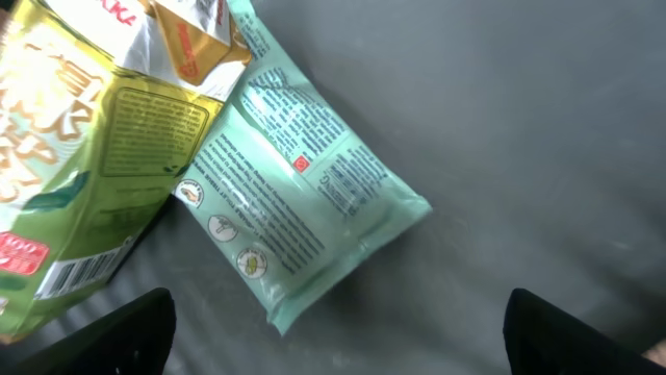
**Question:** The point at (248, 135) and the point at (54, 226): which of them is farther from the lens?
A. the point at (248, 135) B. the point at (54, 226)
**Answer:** A. the point at (248, 135)

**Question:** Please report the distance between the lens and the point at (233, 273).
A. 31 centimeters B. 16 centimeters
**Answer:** B. 16 centimeters

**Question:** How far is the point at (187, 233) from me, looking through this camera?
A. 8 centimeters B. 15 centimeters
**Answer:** B. 15 centimeters

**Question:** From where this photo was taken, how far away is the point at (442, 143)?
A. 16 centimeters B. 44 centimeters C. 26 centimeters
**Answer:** A. 16 centimeters

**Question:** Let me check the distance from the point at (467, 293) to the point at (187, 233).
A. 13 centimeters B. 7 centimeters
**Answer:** A. 13 centimeters

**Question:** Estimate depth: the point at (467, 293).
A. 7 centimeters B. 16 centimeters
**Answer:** B. 16 centimeters

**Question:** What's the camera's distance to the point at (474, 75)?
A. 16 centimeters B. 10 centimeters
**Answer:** A. 16 centimeters

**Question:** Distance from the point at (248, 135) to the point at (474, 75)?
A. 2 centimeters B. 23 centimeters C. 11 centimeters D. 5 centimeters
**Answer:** C. 11 centimeters

